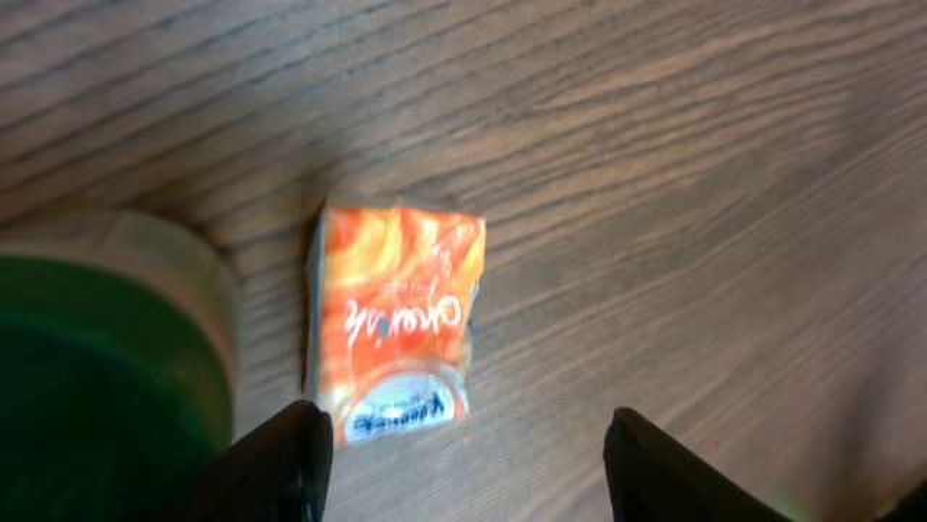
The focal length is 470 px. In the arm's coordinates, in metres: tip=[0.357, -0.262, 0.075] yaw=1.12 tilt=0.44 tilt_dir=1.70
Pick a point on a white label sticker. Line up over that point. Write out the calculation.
White label sticker: pixel (407, 405)
Going straight down, the gripper lands at: (399, 337)
Offset right in the picture ≈ 0.002 m
Offset up in the picture ≈ -0.021 m
Picture right, in the arm's axes = (cos(yaw), sin(yaw)) = (cos(1.12), sin(1.12)) = (0.436, 0.900)
Picture up, in the arm's axes = (-sin(yaw), cos(yaw)) = (-0.900, 0.436)
Move = offset right · picture right + offset up · picture up = 0.002 · (0.436, 0.900) + (-0.021) · (-0.900, 0.436) = (0.020, -0.007) m
Goal = tip + move = (0.357, -0.262) + (0.020, -0.007) = (0.377, -0.269) m
Length of the move = √(0.020² + (-0.007)²) = 0.021 m
Lined up before the move (within 0.02 m)? 0.021 ≥ 0.02, so no
